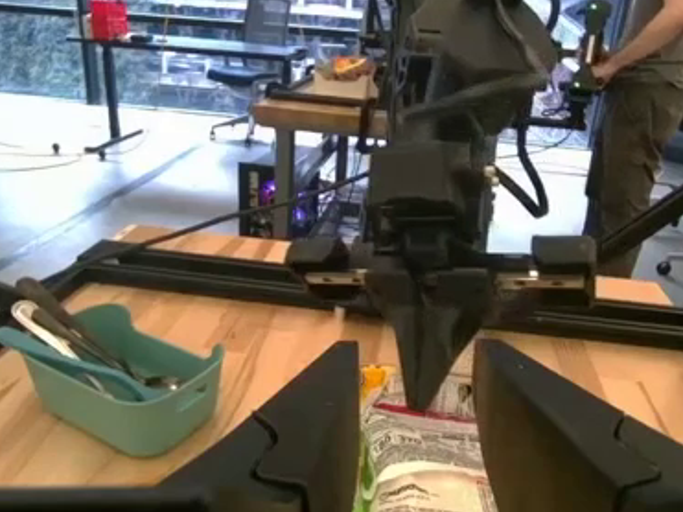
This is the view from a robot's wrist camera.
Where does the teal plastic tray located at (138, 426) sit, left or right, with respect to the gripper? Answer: Hmm, left.
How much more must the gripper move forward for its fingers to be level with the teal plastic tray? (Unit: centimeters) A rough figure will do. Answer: Approx. 27 cm.
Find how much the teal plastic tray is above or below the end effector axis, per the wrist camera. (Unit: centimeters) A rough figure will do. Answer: 20 cm down in the wrist view.
